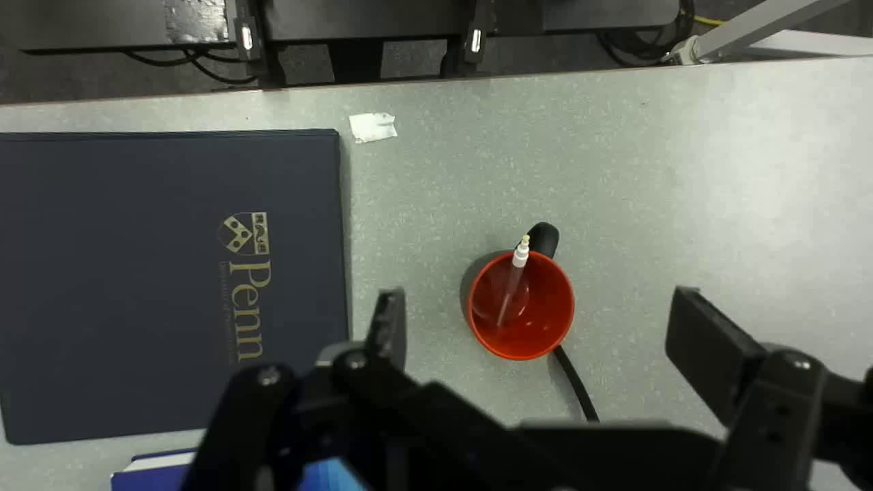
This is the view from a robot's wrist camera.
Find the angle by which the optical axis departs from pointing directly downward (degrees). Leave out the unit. 8
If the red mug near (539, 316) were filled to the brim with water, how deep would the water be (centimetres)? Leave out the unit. 5.8
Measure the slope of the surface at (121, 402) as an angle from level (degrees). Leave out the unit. 5
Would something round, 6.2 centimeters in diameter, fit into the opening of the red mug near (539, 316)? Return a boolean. True
